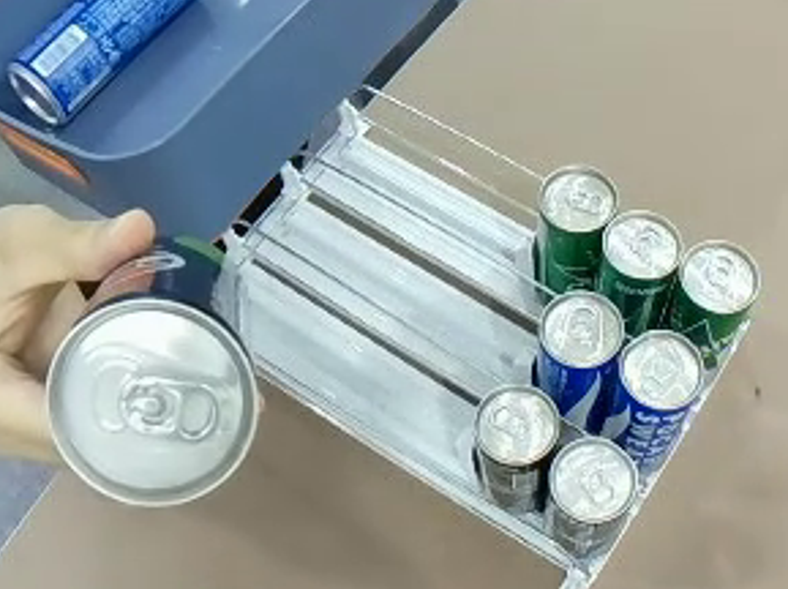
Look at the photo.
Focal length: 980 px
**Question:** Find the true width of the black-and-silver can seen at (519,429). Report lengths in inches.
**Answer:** ~2 inches

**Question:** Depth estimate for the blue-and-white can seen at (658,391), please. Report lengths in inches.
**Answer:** ~23 inches

